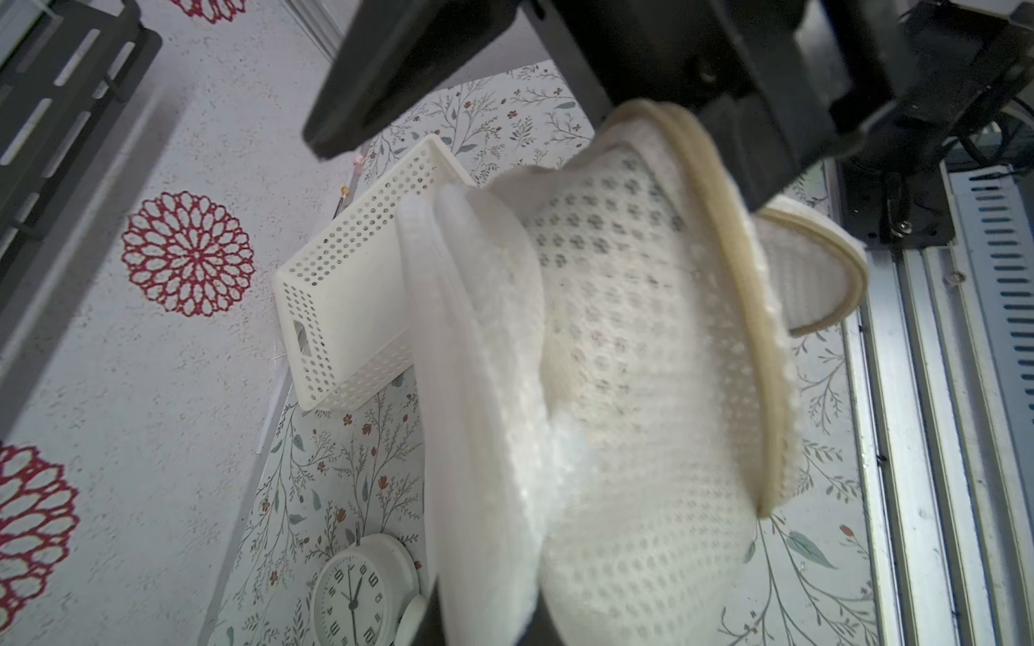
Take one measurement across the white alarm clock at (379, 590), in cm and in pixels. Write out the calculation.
Actual size ≈ 11.7 cm
Edge pixels: (314, 590), (418, 590)
Size in the image = 418 − 314 = 104 px
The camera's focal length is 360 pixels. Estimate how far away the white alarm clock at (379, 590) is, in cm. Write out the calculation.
Depth = focal length × actual size / size in the image = 360 × 11.7 / 104 = 40.5 cm
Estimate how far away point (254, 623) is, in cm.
47.1
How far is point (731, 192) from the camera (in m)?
0.07
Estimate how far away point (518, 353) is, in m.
0.07
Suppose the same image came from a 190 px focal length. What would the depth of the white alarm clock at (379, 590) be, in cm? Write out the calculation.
Depth = focal length × actual size / size in the image = 190 × 11.7 / 104 = 21.4 cm
